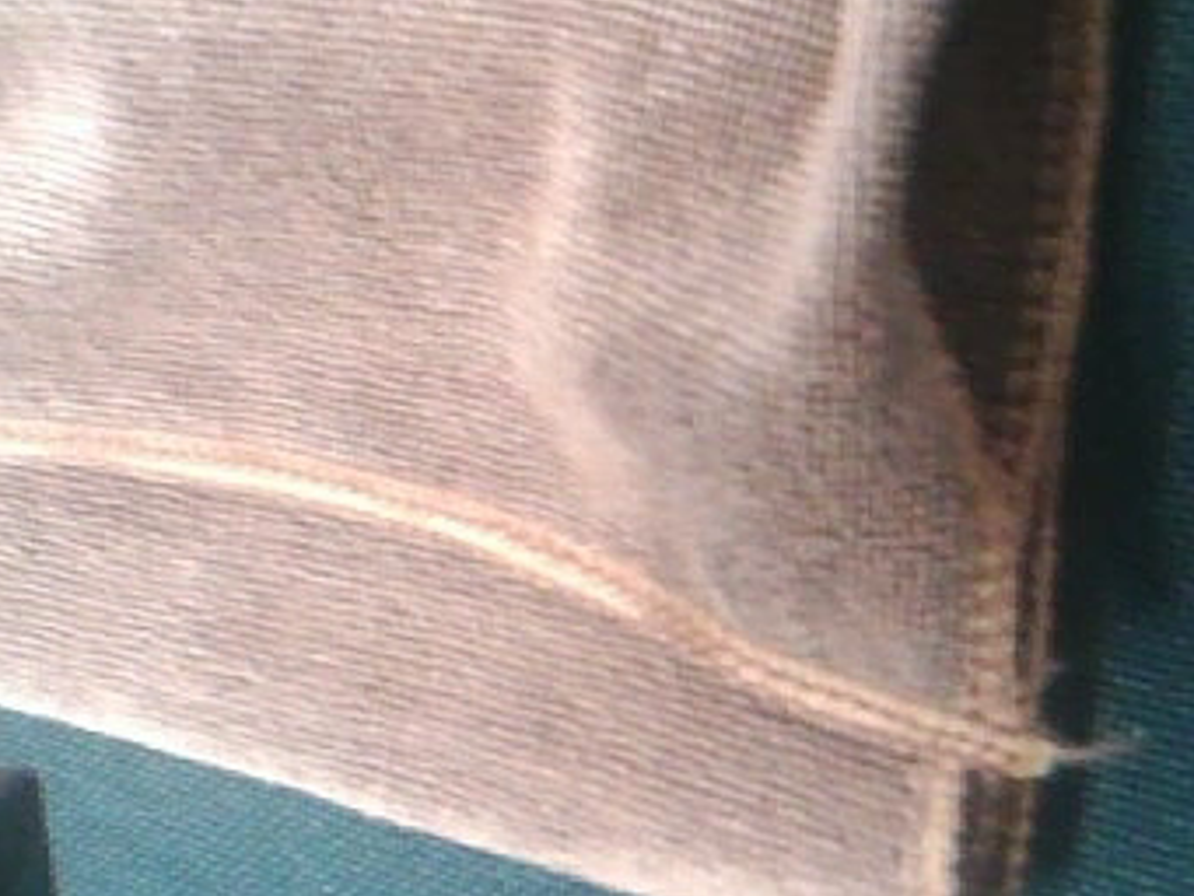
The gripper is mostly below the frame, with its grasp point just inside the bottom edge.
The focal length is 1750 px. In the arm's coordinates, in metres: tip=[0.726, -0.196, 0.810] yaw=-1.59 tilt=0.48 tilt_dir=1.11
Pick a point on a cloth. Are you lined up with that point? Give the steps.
Cloth: at (306, 225)
Spot straight below the gripper: (920, 623)
Gap right in the image ≈ -0.067 m
Gap up in the image ≈ 0.041 m
Image right, in the arm's axes = (cos(yaw), sin(yaw)) = (cos(-1.59), sin(-1.59)) = (-0.019, -1.000)
Image up, in the arm's axes = (-sin(yaw), cos(yaw)) = (1.000, -0.019)
Move = gap right × image right + gap up × image up = -0.067 × (-0.019, -1.000) + 0.041 × (1.000, -0.019) = (0.042, 0.066) m
New position = tip + move = (0.726, -0.196) + (0.042, 0.066) = (0.768, -0.130) m
Length of the move = √(0.042² + 0.066²) = 0.078 m
Lined up (within 0.02 m)? 0.078 ≥ 0.02, so no
